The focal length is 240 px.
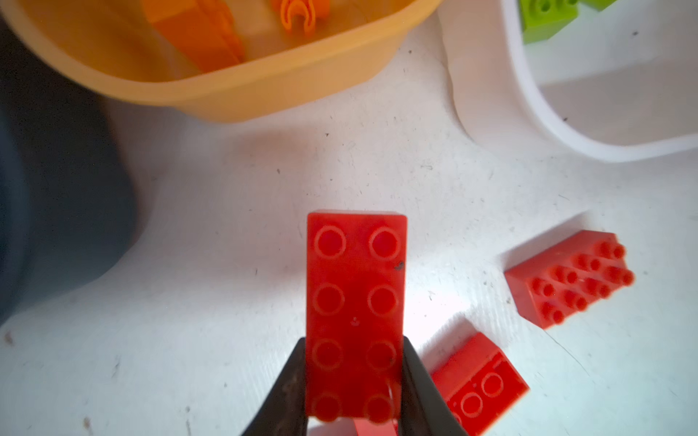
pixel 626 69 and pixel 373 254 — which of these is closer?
pixel 373 254

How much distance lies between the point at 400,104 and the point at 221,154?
112 millimetres

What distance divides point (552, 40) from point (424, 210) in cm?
13.1

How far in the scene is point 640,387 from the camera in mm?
175

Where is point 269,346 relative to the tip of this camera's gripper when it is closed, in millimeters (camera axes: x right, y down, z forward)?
(-50, 26, 57)

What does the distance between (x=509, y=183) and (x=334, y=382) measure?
154mm

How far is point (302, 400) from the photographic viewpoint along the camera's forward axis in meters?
0.078

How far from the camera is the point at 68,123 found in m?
0.102

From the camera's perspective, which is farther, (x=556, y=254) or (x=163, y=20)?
(x=556, y=254)

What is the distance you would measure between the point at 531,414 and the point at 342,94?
23.8 centimetres

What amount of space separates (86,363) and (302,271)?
13.4 centimetres

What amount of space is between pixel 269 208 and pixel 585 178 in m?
0.210

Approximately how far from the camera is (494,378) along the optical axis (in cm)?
14.2

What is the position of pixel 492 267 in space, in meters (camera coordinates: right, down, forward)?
(0.093, 0.034, 0.162)

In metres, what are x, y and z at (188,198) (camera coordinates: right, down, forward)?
(-0.096, -0.008, 0.144)

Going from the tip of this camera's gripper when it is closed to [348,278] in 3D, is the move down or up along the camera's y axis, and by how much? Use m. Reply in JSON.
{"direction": "up", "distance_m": 0.032}

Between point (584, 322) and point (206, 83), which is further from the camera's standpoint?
point (584, 322)

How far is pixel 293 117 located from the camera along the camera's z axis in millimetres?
147

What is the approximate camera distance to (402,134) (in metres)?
0.153

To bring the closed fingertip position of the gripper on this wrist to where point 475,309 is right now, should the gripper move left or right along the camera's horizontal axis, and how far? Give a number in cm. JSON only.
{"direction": "right", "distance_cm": 8.3}

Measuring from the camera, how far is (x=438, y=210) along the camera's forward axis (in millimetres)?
157

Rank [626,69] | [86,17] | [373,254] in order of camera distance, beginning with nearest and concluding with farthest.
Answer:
1. [373,254]
2. [86,17]
3. [626,69]

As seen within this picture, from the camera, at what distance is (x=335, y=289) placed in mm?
75

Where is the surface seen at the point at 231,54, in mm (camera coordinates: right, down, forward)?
(-61, -75, 123)

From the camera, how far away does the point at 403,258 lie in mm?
76

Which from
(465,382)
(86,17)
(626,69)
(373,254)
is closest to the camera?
(373,254)

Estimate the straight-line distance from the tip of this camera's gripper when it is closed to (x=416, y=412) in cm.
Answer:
3.4
